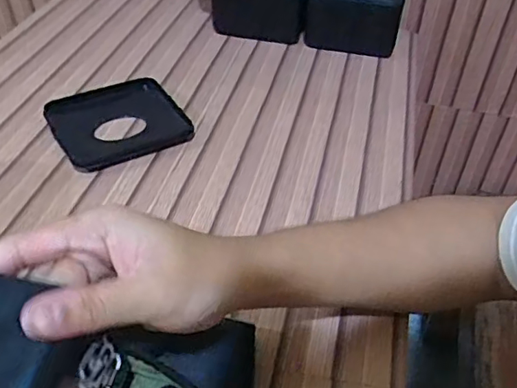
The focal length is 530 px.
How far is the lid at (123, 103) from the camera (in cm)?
56.7
